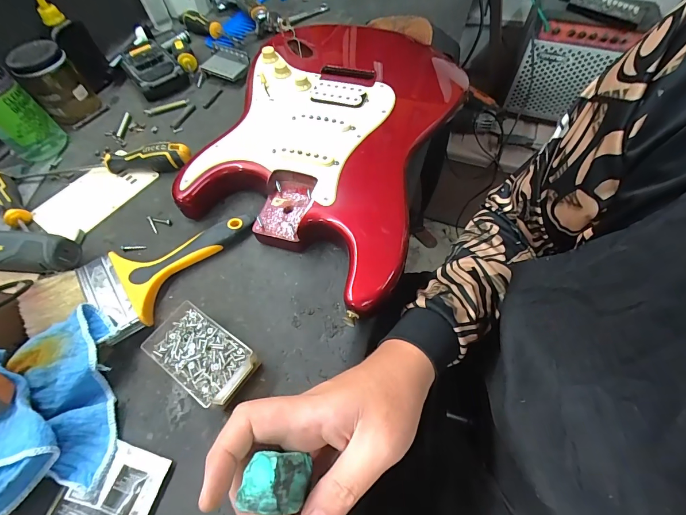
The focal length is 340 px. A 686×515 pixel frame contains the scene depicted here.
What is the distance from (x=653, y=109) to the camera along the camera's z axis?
0.675 feet

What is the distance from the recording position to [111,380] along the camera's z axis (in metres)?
0.319

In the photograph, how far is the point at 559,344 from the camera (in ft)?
0.891

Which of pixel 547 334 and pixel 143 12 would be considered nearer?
pixel 547 334

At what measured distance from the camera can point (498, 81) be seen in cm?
105.2

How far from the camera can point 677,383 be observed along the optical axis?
0.688 ft

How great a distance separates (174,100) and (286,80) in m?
0.201

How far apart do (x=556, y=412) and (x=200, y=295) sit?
339 millimetres

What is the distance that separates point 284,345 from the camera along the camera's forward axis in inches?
12.81

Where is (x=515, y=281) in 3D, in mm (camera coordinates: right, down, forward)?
(160, 23, 315)

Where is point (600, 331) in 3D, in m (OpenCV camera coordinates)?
(0.187, 0.054, 0.246)

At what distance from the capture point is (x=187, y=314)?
0.325 m

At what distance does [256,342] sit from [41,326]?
199mm

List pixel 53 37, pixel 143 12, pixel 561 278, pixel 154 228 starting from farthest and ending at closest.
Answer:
pixel 143 12 → pixel 53 37 → pixel 154 228 → pixel 561 278

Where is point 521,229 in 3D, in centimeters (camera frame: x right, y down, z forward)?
(18.7, -3.0, 35.7)

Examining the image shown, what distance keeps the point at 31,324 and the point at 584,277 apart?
475 millimetres

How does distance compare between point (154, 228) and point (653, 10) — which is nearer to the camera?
point (154, 228)

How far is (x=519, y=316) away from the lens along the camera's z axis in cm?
29.5

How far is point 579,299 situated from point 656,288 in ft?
0.163

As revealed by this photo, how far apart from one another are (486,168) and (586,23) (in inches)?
15.03

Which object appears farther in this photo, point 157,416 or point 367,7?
point 367,7

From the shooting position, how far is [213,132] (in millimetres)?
508

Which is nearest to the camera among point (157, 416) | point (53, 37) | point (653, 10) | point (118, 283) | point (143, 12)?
point (157, 416)
